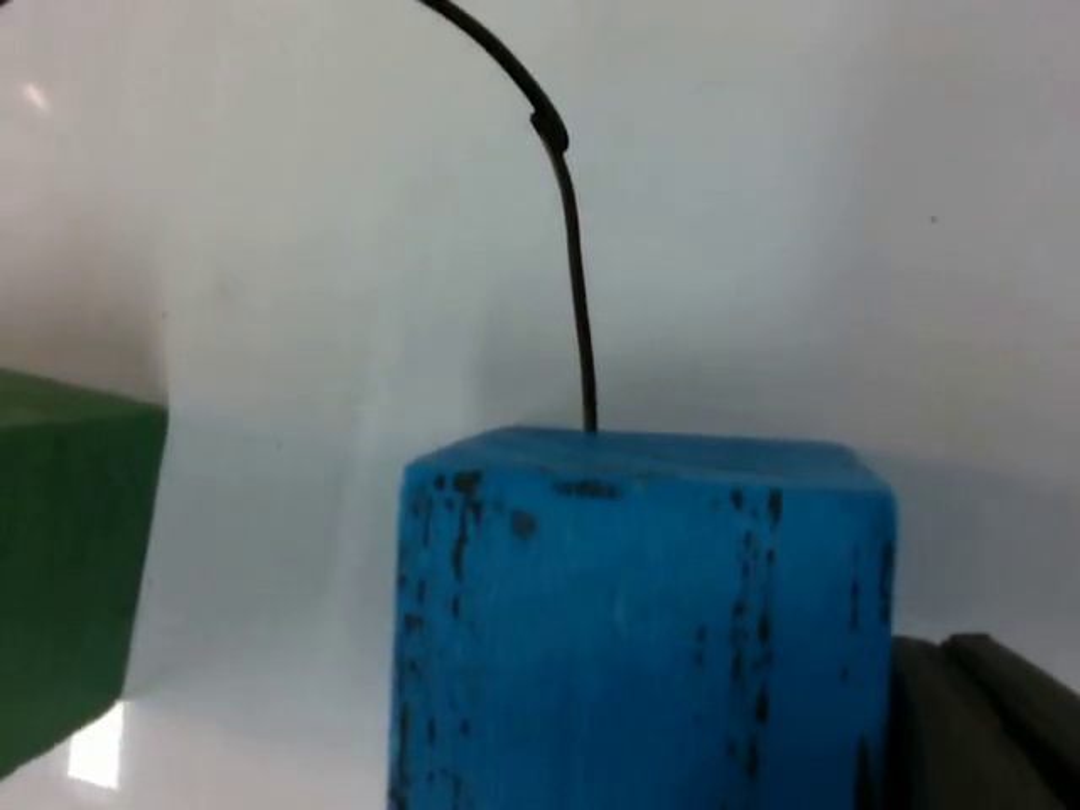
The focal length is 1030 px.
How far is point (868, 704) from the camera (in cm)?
9.6
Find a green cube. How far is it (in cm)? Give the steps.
Position in the image: (68, 559)
Endpoints: (83, 387), (83, 726)
Size in the image = 726 - 387 = 339 px
Actual size: about 5.1 cm
Depth = focal length * actual size / size in the image = 1030 * 5.1 / 339 = 15.5 cm
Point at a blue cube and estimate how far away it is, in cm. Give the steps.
Position in the image: (642, 626)
Endpoints: (395, 616), (890, 633)
Size in the image = sqrt((890 - 395)^2 + (633 - 616)^2) = 495 px
Actual size: about 4.8 cm
Depth = focal length * actual size / size in the image = 1030 * 4.8 / 495 = 10.0 cm
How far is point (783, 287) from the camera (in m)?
0.14
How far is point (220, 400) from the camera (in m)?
0.16
